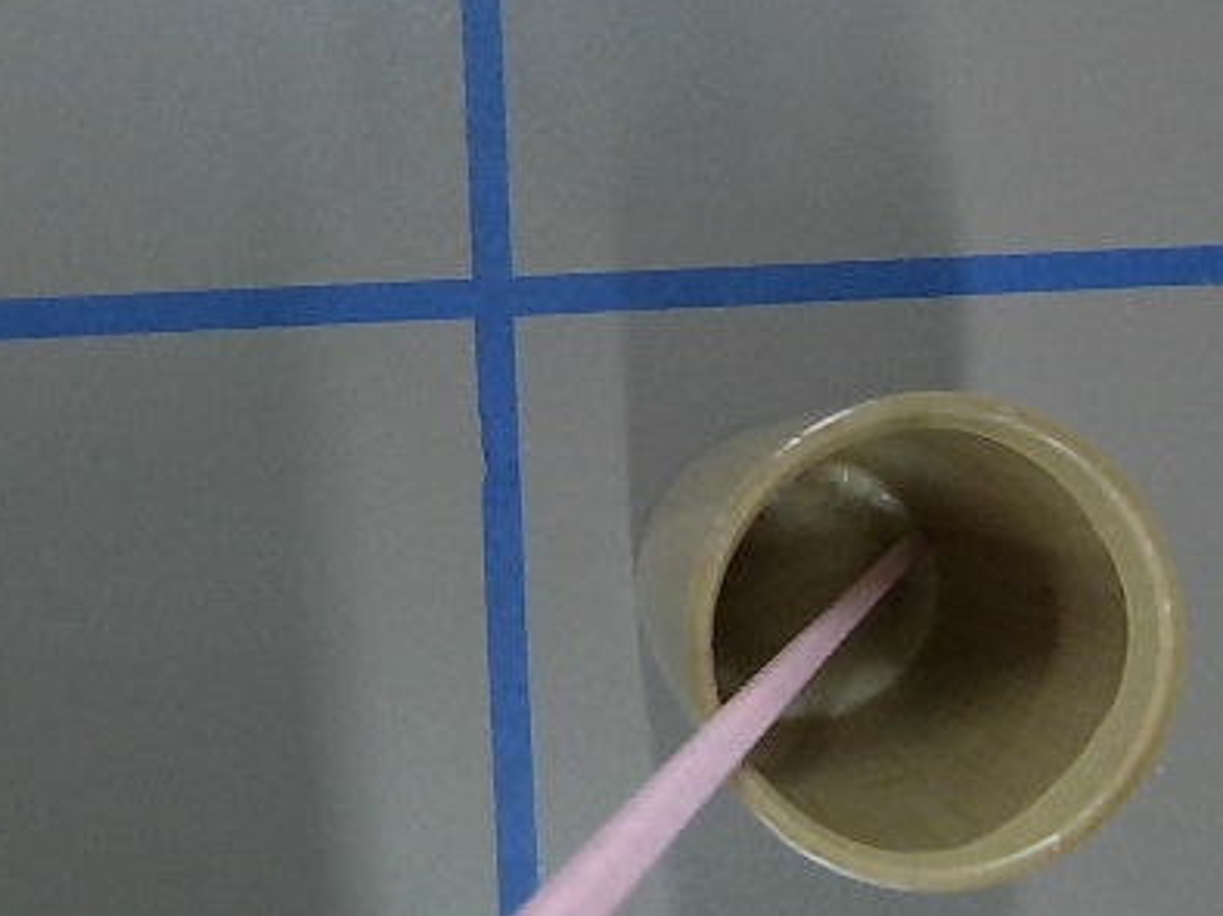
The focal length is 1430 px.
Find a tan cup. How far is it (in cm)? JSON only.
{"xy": [985, 721], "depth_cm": 28.4}
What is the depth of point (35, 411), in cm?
35.2
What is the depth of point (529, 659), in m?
0.354
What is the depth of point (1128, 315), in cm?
35.8
